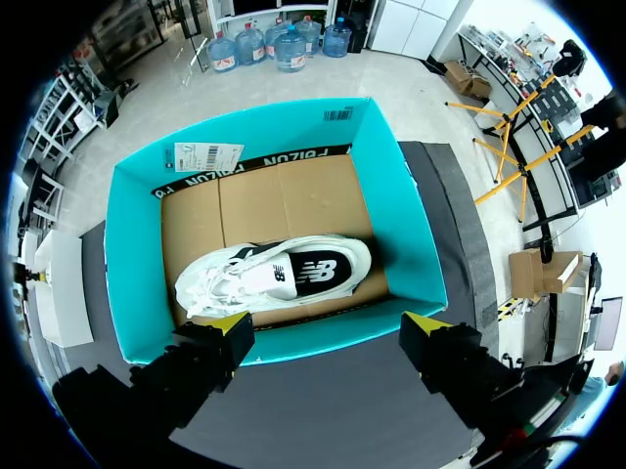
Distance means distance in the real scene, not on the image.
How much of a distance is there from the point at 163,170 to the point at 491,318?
2.427 feet

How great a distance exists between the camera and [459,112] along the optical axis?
155.9cm

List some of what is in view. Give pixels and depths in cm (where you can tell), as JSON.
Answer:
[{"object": "paper tag", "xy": [207, 156], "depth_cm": 26.0}, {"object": "teal shoebox", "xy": [123, 265]}]

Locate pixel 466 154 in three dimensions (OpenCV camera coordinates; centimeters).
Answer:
(124.6, -77.3, 143.0)

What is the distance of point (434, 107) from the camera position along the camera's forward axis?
4.952 feet

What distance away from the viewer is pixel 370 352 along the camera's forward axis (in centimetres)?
31.3

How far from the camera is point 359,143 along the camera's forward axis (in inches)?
12.21

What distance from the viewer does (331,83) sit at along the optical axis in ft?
4.613

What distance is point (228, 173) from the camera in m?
0.326

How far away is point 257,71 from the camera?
1.367m

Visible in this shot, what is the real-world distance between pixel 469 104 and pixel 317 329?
2.877 metres

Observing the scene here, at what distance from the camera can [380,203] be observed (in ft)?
0.978

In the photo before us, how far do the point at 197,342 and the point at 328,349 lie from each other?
0.129 m

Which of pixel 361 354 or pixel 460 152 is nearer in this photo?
pixel 361 354

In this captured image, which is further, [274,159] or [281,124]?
[274,159]

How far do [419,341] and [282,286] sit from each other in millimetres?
177

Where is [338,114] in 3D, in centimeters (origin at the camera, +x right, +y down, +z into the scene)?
(1.6, -17.7, 25.1)

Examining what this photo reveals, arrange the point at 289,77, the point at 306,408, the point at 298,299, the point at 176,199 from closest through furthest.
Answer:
the point at 298,299 < the point at 306,408 < the point at 176,199 < the point at 289,77
